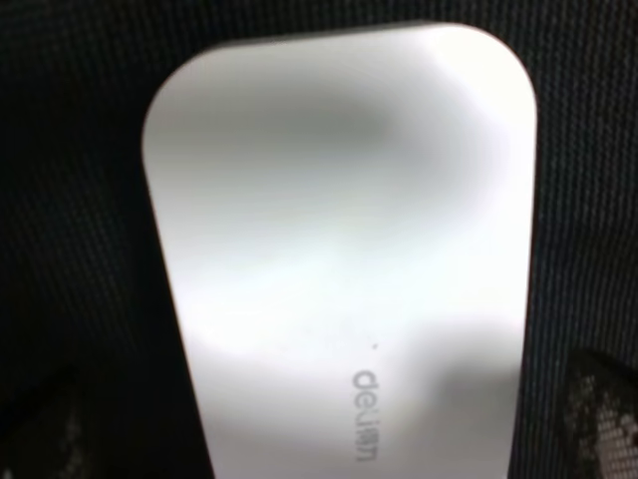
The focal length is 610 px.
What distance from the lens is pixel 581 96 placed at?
0.404 ft

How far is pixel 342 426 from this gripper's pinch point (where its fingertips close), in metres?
0.008

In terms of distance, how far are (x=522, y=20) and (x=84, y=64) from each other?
0.08 m

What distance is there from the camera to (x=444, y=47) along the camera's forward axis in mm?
90

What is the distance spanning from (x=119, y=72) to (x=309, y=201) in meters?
0.04

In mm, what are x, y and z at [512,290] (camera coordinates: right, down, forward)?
(34, 9, 110)

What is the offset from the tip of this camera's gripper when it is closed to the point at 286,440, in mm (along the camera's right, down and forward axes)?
(-9, 10, 2)

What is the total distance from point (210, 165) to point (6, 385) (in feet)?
0.28

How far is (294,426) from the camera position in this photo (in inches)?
4.73

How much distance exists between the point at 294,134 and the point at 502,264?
1.71 inches

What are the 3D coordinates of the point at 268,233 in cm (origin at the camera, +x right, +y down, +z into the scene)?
(-0.9, -0.1, 10.0)

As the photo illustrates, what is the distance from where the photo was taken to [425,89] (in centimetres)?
9.2

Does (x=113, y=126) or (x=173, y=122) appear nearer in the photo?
(x=173, y=122)

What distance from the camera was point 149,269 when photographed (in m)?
0.13

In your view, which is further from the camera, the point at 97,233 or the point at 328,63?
the point at 97,233

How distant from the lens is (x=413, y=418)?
12.2cm

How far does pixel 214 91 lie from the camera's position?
9.1 cm

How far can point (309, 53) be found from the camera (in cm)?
8.9

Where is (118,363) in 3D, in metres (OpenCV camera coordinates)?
(-0.048, 0.029, 0.143)

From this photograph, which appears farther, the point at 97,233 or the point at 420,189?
the point at 97,233

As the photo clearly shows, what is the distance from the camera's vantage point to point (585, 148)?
0.13 m

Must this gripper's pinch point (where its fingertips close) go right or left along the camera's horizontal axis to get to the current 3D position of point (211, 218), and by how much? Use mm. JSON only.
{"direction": "left", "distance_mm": 20}

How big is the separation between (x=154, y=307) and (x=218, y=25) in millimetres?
63

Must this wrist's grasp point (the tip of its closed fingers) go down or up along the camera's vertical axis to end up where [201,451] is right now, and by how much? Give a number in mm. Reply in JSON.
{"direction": "down", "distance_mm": 25}
